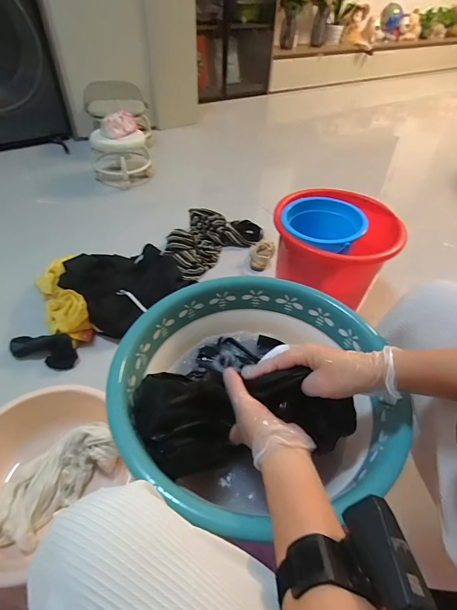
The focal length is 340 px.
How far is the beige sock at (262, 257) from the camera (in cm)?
121.9
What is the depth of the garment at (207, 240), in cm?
125.8
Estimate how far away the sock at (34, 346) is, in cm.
90.6
